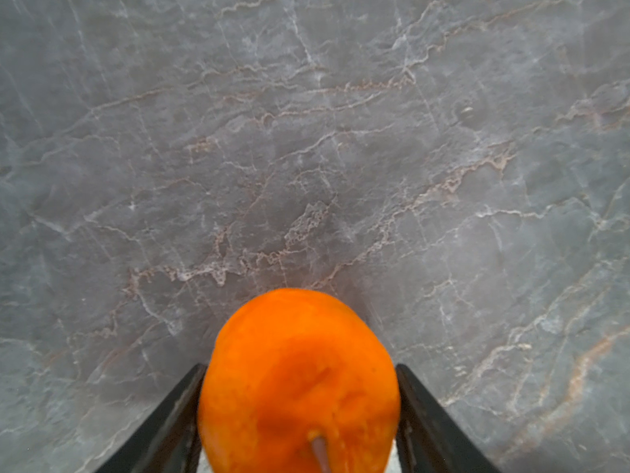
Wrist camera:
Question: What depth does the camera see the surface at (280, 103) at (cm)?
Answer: Close to 10.7 cm.

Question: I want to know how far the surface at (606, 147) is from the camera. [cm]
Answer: Estimated at 13.1 cm.

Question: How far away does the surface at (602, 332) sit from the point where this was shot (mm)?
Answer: It's 133 mm away.

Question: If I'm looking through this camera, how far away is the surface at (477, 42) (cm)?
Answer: Roughly 11.9 cm.

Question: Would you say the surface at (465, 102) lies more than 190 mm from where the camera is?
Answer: nope

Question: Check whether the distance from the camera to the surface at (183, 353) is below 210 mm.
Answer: yep

